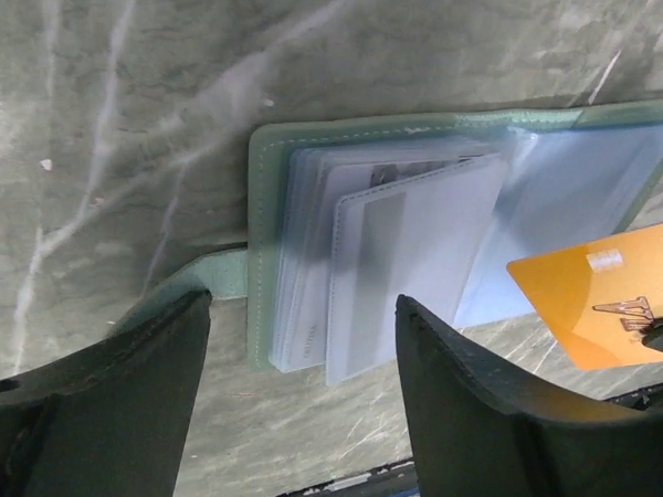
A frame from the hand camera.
- the spot at pixel 343,445 depth: 0.275m
- farther from lens, the spot at pixel 95,239 or the spot at pixel 92,410: the spot at pixel 95,239
- camera-nearest of the spot at pixel 187,281 and the spot at pixel 444,35: the spot at pixel 444,35
- Euclidean distance the spot at pixel 444,35 to the spot at pixel 180,445: 0.122m
- the spot at pixel 556,246 camera depth: 0.187m
